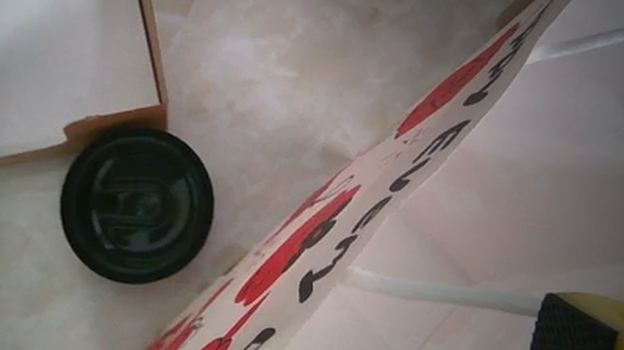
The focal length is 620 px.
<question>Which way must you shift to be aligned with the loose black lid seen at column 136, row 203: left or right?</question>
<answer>left</answer>
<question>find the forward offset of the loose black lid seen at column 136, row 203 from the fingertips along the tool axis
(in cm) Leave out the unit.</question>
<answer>23.4</answer>
